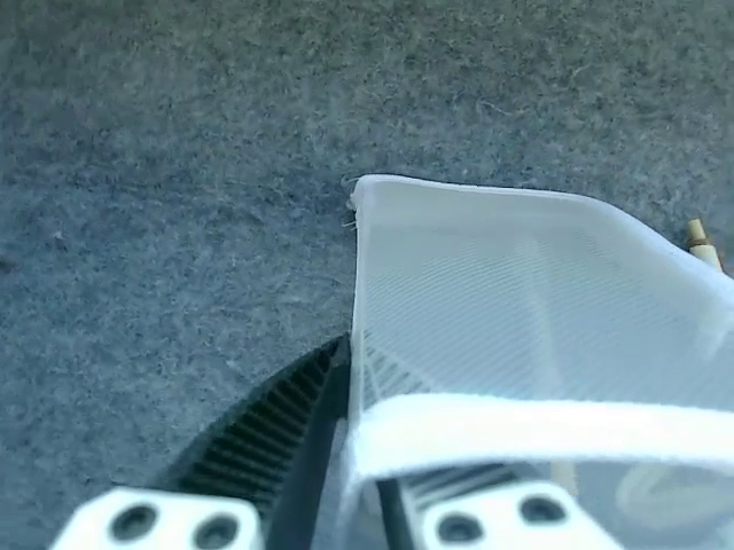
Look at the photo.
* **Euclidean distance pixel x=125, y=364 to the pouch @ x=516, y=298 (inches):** 7.8
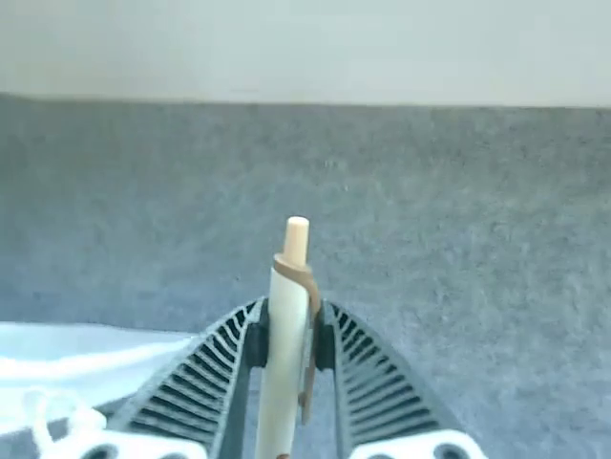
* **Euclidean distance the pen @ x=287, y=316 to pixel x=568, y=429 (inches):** 8.8
